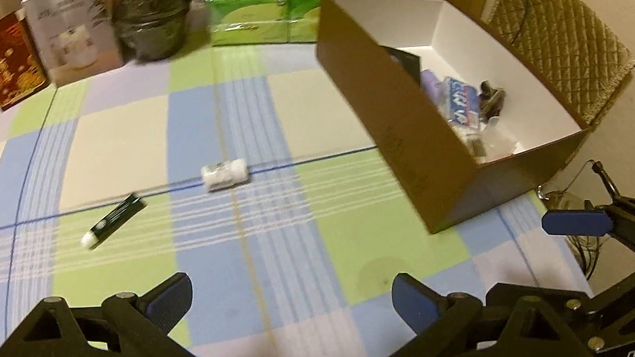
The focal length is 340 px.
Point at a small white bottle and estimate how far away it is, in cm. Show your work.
Location: (225, 174)
Opposite edges: (203, 181), (248, 169)
Span in pixels = √((248 - 203)² + (181 - 169)²) = 47 px
Actual span ≈ 5.1 cm
Distance from the camera = focal length × actual span / span in pixels = 340 × 5.1 / 47 = 36.9 cm
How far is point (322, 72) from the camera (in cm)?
49.2
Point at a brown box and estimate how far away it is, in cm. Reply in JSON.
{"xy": [398, 121], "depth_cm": 34.2}
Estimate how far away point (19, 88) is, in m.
0.417
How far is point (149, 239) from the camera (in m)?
0.324
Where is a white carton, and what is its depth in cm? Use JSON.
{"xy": [73, 21], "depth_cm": 38.1}
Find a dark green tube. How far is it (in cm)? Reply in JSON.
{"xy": [113, 220], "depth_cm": 32.3}
